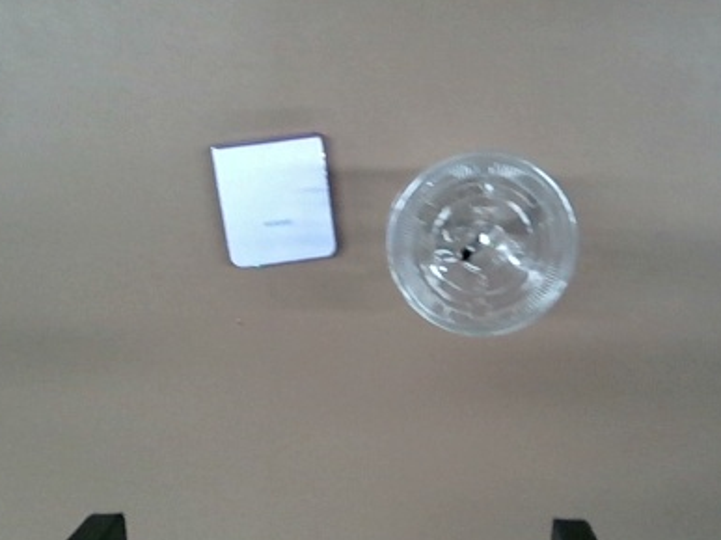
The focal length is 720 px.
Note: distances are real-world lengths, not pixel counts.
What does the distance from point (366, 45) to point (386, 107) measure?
4.3 cm

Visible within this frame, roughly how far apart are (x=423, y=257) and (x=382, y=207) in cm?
13.9

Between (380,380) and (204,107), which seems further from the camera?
(380,380)

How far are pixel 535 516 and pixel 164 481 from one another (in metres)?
0.294

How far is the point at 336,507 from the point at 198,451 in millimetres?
116

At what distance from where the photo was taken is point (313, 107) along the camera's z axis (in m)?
0.501

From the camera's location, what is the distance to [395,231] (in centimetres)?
38.1

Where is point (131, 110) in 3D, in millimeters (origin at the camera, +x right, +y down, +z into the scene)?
(-158, -110, 506)

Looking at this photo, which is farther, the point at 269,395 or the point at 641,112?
the point at 269,395

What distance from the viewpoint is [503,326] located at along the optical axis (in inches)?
15.10

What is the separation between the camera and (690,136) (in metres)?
0.495

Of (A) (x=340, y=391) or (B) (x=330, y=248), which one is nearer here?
(B) (x=330, y=248)

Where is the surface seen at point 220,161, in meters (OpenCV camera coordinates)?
(-0.096, -0.075, 0.501)

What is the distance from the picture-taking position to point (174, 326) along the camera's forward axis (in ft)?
1.773

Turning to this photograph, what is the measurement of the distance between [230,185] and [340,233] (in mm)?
84

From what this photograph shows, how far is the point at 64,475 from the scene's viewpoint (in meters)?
0.571

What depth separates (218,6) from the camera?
48.8 cm

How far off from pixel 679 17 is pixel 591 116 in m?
0.087

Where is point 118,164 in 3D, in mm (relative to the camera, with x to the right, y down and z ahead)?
(-170, -74, 515)

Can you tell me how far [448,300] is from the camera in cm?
38.5

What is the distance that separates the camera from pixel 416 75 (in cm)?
49.3
